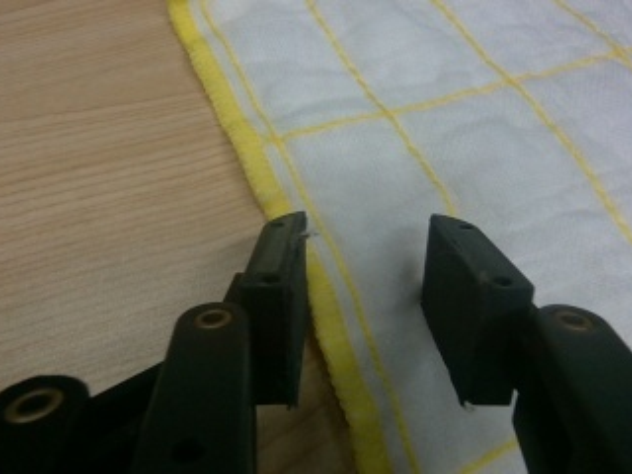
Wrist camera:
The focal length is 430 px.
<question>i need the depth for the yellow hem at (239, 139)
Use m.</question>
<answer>Estimated at 0.132 meters.</answer>
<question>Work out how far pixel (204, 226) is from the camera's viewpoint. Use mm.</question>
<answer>I'd say 119 millimeters.</answer>
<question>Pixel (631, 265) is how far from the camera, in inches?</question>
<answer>About 4.6 inches from the camera.</answer>
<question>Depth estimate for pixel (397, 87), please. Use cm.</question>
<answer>I'd say 14.4 centimeters.</answer>
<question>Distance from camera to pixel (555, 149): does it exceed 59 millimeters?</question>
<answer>Yes.</answer>
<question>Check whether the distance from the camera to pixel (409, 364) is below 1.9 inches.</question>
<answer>No.</answer>
